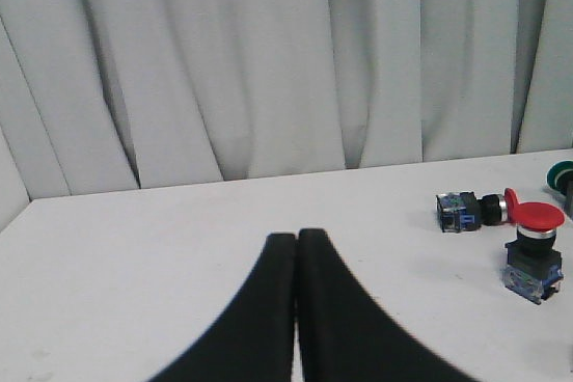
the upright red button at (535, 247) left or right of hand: Right.
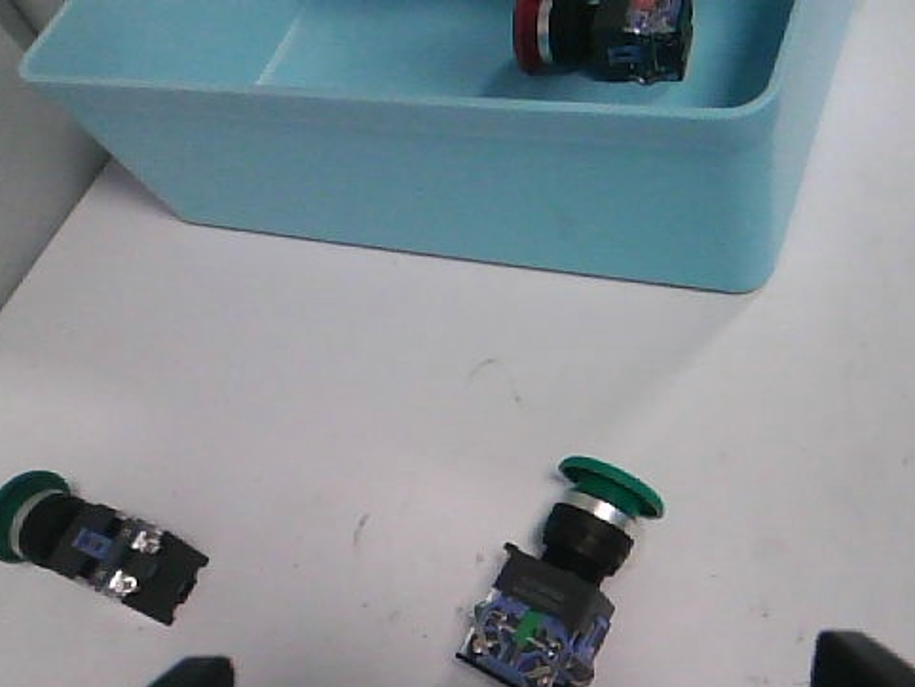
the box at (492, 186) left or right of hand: Left.
